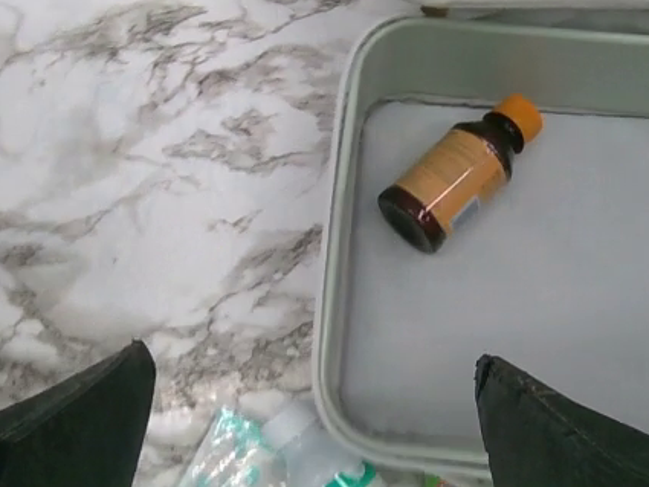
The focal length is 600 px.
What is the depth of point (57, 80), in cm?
39.0
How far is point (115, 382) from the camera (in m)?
0.126
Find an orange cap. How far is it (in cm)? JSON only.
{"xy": [521, 115], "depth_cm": 33.5}
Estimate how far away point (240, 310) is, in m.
0.363
